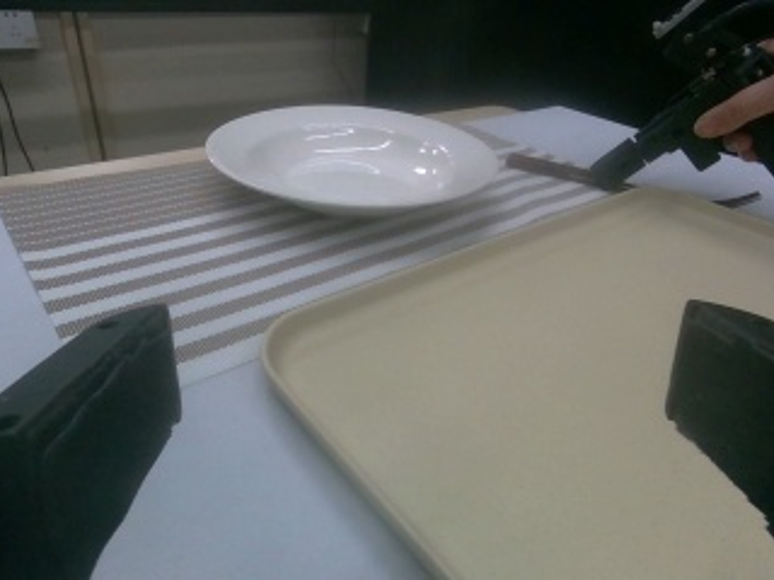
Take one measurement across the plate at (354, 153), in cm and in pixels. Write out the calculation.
Physical span ≈ 20.5 cm
Opposite edges: (206, 150), (498, 170)
Span in pixels = √((498 − 206)² + (170 − 150)²) = 293 px
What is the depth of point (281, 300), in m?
0.28
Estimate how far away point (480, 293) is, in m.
0.29
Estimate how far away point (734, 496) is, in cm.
19.1
